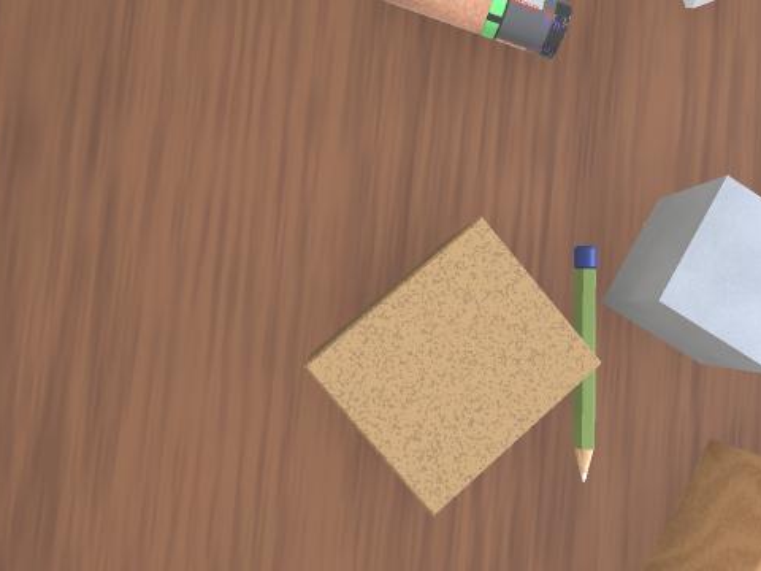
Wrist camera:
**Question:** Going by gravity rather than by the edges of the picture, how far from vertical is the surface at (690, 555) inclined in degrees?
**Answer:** 0 degrees.

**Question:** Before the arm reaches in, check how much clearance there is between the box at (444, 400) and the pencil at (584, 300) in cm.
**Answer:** 1 centimetre.

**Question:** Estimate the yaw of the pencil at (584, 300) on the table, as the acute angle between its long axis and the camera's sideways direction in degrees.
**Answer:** 89 degrees.

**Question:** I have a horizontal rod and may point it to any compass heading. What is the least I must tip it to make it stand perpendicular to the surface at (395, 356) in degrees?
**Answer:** 90 degrees.

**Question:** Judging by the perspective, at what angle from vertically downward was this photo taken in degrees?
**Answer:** 4 degrees.

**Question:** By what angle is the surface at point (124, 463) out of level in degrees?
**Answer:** 0 degrees.

